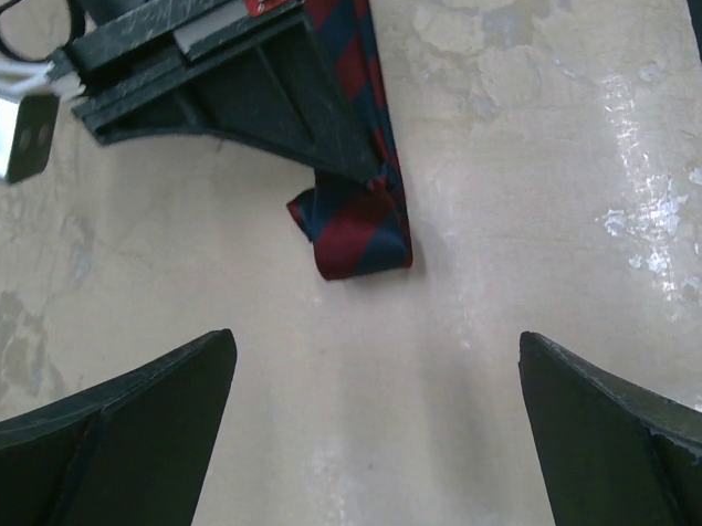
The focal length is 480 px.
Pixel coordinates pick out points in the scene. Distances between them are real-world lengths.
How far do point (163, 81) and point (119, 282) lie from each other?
0.148m

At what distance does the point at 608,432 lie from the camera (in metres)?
0.082

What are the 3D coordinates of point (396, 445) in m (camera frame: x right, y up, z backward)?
(0.023, -0.090, -0.233)

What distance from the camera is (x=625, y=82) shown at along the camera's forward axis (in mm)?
219

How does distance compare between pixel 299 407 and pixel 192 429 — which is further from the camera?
pixel 299 407

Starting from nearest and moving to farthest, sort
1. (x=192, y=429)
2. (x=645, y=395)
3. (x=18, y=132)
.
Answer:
(x=645, y=395), (x=192, y=429), (x=18, y=132)

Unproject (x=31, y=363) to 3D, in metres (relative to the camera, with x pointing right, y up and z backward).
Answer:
(-0.194, -0.061, -0.310)

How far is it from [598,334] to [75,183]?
317 mm

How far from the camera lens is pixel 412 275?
241mm

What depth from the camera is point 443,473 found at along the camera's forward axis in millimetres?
224

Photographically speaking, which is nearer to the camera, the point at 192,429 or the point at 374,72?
the point at 192,429

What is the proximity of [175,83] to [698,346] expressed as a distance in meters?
0.245

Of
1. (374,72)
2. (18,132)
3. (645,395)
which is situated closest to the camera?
(645,395)

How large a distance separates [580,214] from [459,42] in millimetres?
112

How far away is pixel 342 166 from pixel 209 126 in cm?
5.9

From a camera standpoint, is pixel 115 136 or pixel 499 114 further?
pixel 499 114

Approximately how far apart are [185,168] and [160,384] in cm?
21.2

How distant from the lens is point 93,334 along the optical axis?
298mm

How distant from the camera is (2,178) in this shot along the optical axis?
207mm

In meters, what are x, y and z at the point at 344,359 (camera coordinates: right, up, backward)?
(-0.003, -0.050, -0.247)

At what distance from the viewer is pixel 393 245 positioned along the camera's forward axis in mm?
214

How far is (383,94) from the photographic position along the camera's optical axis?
0.846 ft

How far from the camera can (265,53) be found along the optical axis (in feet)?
0.641
